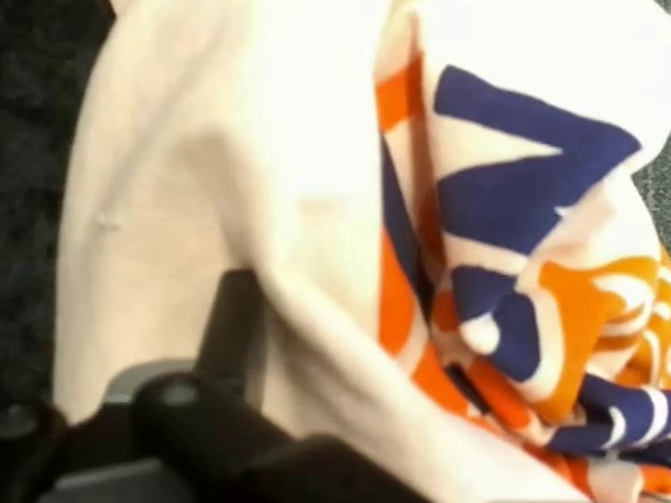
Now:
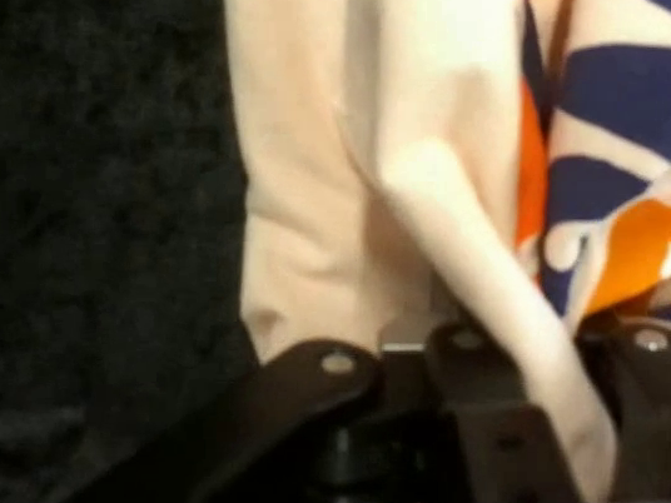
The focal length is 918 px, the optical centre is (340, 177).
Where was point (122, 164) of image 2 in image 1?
out of view
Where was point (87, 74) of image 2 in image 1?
out of view
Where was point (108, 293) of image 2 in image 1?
out of view
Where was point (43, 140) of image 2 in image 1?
out of view
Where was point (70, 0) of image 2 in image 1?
out of view
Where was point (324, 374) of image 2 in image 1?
on the gripper
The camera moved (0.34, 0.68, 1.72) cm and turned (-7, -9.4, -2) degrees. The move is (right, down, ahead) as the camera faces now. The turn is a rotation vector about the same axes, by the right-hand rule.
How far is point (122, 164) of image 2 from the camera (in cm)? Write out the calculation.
Match in image 1: out of view, so can't triangulate
Depth by eye ≈ 18.2 cm
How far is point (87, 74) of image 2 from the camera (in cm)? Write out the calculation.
Match in image 1: out of view, so can't triangulate
Depth by eye ≈ 18.2 cm
